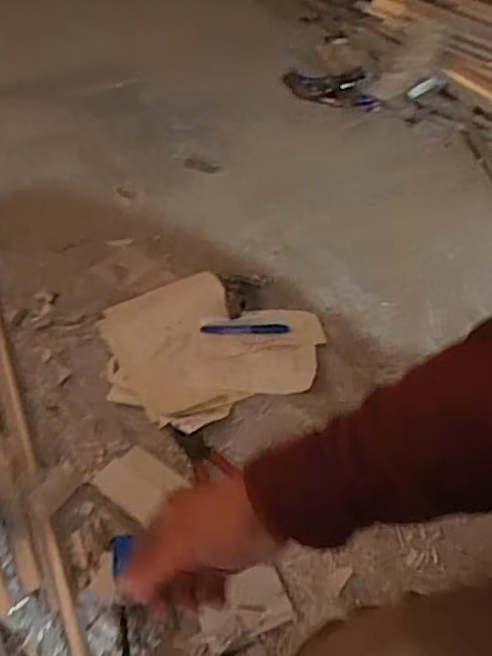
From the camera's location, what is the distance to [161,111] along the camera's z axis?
1592mm

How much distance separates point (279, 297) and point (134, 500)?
0.448m

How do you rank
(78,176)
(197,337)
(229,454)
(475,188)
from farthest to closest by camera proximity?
(78,176) → (475,188) → (197,337) → (229,454)

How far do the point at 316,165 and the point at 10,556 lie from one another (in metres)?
0.917

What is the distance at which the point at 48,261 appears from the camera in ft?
3.793

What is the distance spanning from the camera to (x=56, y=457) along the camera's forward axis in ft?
2.871

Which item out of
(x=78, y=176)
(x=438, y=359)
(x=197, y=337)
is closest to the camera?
(x=438, y=359)

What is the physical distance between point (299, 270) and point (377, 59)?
0.813 metres

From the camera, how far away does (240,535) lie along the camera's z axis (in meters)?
0.454

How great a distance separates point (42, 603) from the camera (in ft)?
2.374

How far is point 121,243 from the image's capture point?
1183mm

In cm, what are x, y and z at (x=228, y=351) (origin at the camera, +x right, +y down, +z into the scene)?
(-2.7, 3.6, 98.3)

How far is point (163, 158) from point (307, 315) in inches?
27.30

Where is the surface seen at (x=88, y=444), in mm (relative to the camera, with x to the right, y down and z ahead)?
(-212, 158, 881)

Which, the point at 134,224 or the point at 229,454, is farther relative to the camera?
the point at 134,224

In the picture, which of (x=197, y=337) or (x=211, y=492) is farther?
(x=197, y=337)

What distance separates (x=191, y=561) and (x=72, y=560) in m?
0.356

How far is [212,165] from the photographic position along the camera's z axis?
1.404 m

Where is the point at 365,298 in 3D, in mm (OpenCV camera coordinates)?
(197, -49, 1074)

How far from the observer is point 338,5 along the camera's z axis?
2.032m

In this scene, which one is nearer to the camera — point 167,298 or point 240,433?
point 240,433

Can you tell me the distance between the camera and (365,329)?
1.019 meters

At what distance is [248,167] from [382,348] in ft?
1.878
